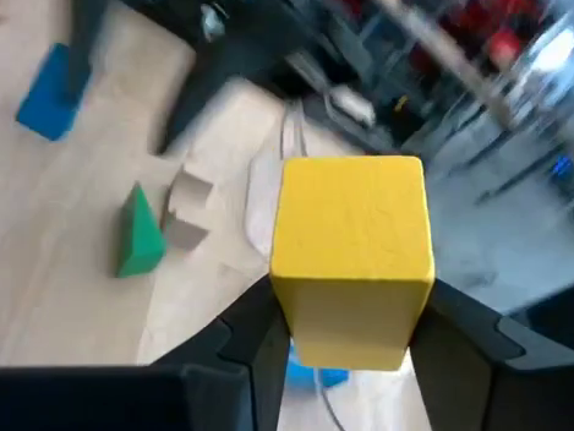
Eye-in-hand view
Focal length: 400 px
The point at (323, 196) — depth (feet)? Leave out the unit.
Answer:
0.3
How far does the point at (381, 17) lie from the point of view of this shot (feet)? Leave out the unit.
Answer:
10.3
how far the yellow block at (353, 257) from the point at (503, 276)
(in feet) Leave out the unit.
Answer:
11.0
Which has more distance from the camera: the yellow block at (353, 257) or the point at (454, 113)?
Answer:
point at (454, 113)
Estimate the camera's range to the point at (503, 276). (in feet) Leave out the unit.
Answer:
9.7
What's the camera depth reading for the point at (120, 59) (feet)? Leave out the unit.
Answer:
1.3
